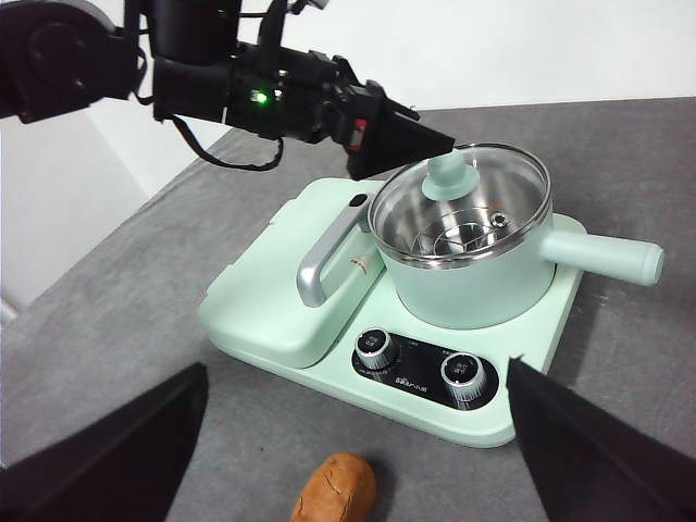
Query: Along the gripper's pointing direction, would the potato lie beyond a 32 cm advance? Return a boolean.
Result: False
Query: You're looking through the wrist camera. How would you move to aim straight at the potato in cm? A rough figure will do.
Result: Shift 2 cm left and 23 cm down.
Query: Which direction, left or right, aligns the end effector with the griddle cover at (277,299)?
Result: Easy: left.
Query: How far off is the griddle cover from whoever took this picture in cm? A rough figure will do.
Result: The griddle cover sits about 50 cm away.
